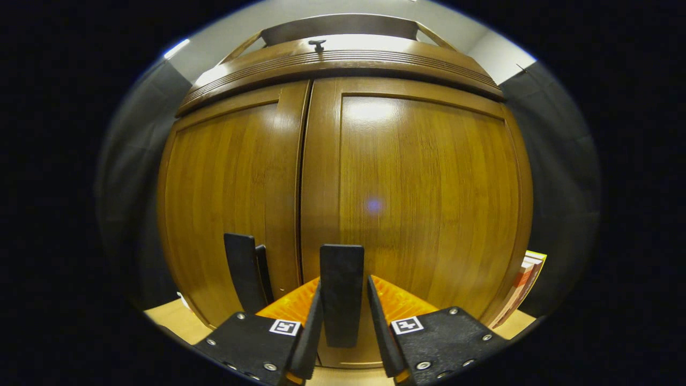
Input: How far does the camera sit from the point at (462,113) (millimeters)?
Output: ~138 millimeters
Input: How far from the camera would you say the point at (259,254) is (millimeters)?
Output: ~135 millimeters
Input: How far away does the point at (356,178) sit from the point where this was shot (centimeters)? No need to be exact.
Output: ~15 centimeters
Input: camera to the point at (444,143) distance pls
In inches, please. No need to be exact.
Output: ~6 inches
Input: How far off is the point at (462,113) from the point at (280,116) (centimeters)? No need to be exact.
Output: ~20 centimeters
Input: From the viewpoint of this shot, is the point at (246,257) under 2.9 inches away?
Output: Nope
